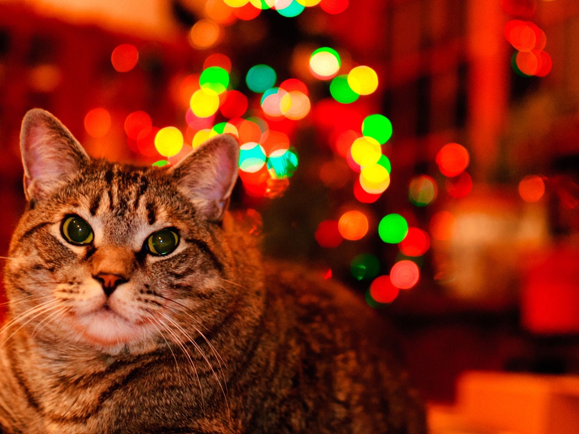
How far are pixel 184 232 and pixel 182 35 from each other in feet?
9.85

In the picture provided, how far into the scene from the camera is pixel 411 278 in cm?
287

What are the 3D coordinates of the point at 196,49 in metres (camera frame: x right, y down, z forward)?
(-0.61, -1.09, 3.37)

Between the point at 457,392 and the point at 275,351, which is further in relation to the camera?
the point at 457,392

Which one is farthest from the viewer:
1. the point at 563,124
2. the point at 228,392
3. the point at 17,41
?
the point at 17,41

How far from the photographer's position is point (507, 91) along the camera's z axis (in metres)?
3.07

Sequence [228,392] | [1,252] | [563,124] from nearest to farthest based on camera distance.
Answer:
[228,392] → [1,252] → [563,124]

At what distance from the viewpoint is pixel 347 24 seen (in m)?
4.29

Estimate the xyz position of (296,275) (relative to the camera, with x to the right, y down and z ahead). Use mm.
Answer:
(20, 156, 1374)

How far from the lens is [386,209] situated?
10.5 ft

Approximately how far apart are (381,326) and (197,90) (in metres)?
1.86

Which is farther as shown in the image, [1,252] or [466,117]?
[466,117]

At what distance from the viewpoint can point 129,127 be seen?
3.28 metres

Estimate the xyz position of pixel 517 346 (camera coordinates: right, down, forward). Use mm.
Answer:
(1069, 606, 2410)

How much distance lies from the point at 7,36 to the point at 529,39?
2.96 m

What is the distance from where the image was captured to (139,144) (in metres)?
3.23

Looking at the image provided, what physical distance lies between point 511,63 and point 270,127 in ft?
4.97

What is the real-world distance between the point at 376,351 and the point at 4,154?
2379 mm

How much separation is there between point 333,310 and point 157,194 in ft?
1.70

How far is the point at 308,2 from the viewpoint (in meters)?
2.85

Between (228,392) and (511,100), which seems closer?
(228,392)

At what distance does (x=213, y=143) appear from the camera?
1.04 meters

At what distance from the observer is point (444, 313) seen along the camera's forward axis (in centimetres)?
270
